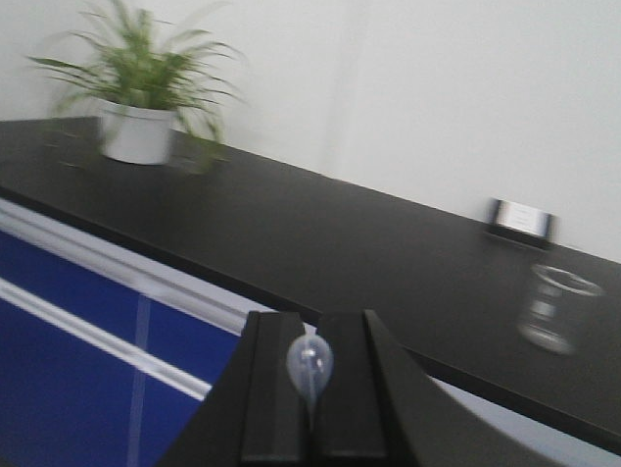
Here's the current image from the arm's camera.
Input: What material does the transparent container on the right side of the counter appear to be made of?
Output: It appears to be made of clear glass or transparent plastic.
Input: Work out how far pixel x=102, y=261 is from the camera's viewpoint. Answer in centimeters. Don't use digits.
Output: eighty centimetres
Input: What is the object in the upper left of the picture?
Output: A potted green plant.
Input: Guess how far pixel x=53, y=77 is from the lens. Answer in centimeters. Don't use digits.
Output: one hundred thirty-seven centimetres
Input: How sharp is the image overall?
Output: The image is somewhat blurry, with soft edges on the objects.
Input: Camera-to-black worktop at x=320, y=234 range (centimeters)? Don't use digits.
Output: ninety-two centimetres
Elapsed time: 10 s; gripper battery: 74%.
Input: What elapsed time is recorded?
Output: 10 seconds.
